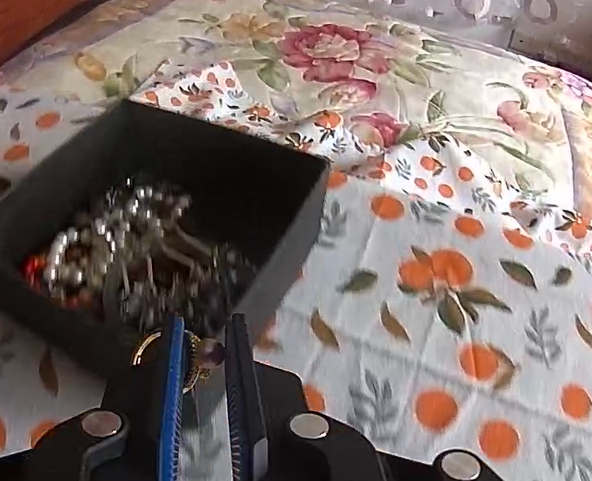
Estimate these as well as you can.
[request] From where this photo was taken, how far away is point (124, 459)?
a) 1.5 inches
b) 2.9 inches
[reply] b
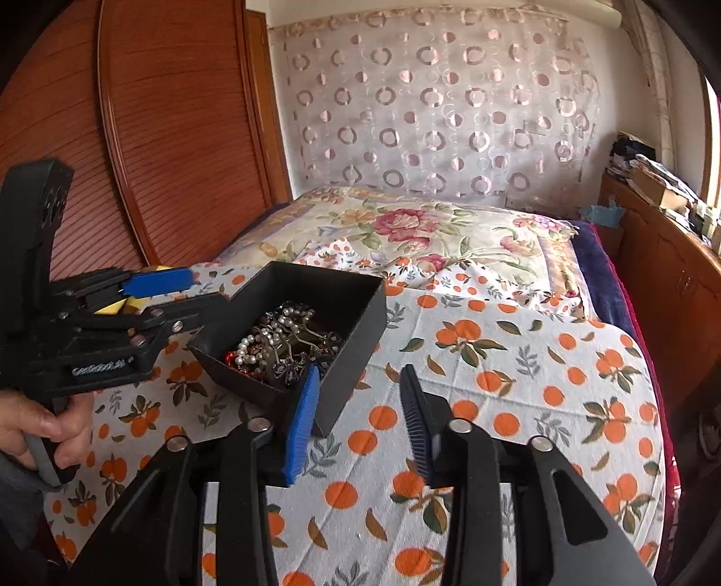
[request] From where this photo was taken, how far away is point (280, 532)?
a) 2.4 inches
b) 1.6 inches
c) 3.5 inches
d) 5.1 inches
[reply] d
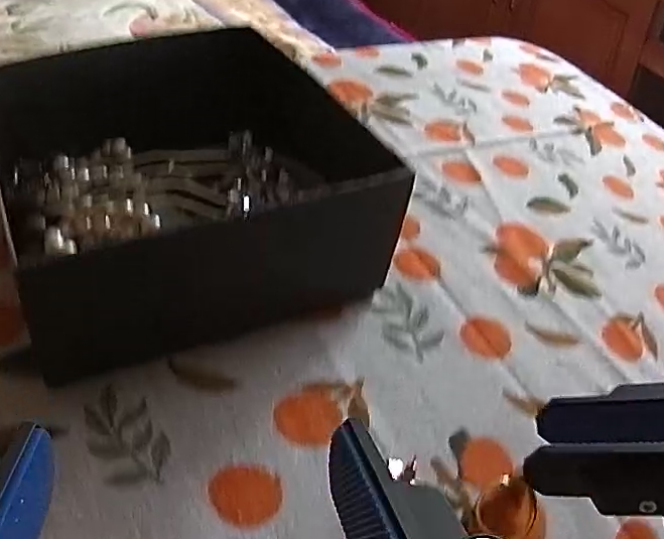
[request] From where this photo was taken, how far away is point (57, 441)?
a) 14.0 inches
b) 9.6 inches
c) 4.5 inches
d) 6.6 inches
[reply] d
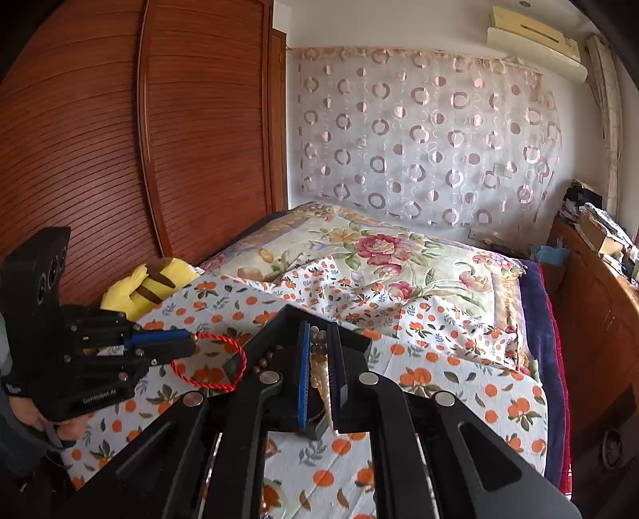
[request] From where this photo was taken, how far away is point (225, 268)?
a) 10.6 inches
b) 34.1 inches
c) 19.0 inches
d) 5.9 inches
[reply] b
